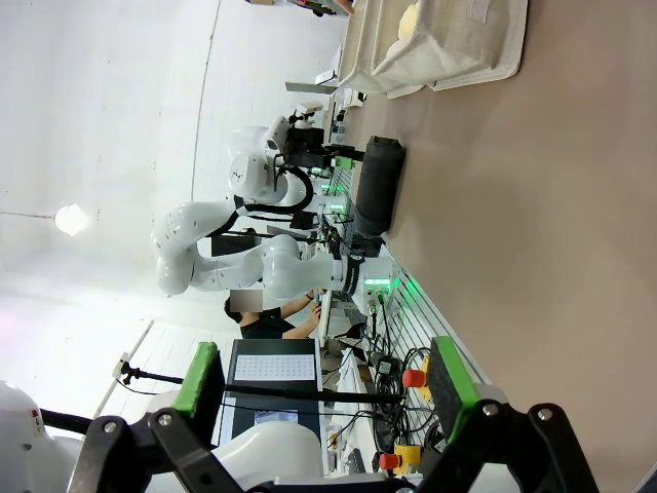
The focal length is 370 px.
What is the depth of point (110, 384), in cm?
297.0
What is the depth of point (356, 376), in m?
1.308
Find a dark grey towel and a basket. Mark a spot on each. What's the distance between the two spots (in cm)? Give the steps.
Dark grey towel: at (377, 184), depth ≈ 73.2 cm
Basket: at (467, 46), depth ≈ 34.5 cm
Offset in the image plane ≈ 10.4 cm
Depth offset = 73.2 - 34.5 = 38.7 cm
Distance = sqrt(offset in the image plane^2 + depth offset^2) = sqrt(10.4^2 + 38.7^2) = 40.1 cm
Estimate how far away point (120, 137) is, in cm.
397.7
